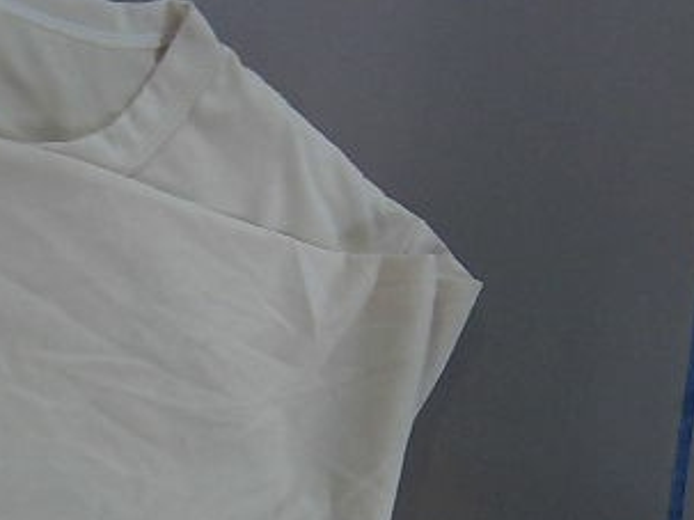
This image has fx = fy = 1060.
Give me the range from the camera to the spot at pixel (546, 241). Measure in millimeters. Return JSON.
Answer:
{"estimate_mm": 498}
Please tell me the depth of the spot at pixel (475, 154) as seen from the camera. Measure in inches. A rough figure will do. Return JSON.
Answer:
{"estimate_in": 19}
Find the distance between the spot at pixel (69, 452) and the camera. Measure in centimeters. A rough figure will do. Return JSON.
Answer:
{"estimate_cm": 34}
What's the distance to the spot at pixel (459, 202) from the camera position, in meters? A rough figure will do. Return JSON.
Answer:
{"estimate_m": 0.47}
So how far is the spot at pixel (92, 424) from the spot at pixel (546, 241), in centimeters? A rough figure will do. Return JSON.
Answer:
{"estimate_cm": 24}
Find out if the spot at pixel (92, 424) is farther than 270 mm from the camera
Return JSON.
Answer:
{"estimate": true}
